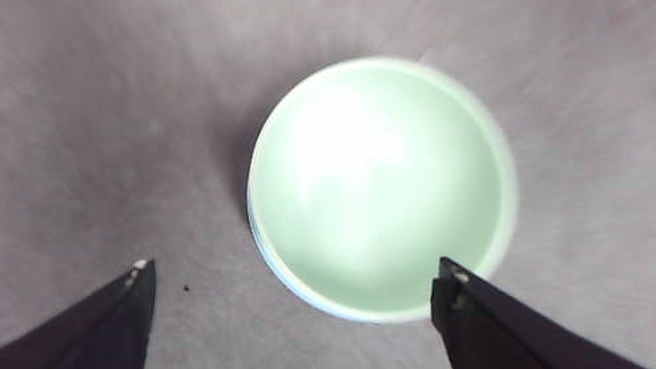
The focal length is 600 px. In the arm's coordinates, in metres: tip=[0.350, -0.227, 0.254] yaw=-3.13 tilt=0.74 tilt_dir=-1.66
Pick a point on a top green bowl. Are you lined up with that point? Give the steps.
Top green bowl: pixel (382, 187)
Spot straight below the gripper: (259, 354)
Offset right in the image ≈ 0.078 m
Offset up in the image ≈ 0.103 m
Image right, in the arm's axes = (cos(yaw), sin(yaw)) = (cos(-3.13), sin(-3.13)) = (-1.000, -0.012)
Image up, in the arm's axes = (-sin(yaw), cos(yaw)) = (0.012, -1.000)
Move = offset right × image right + offset up × image up = 0.078 × (-1.000, -0.012) + 0.103 × (0.012, -1.000) = (-0.077, -0.104) m
Target = tip + move = (0.350, -0.227) + (-0.077, -0.104) = (0.273, -0.331) m
Length of the move = √((-0.077)² + (-0.104)²) = 0.129 m
Lined up (within 0.02 m)? 0.129 ≥ 0.02, so no
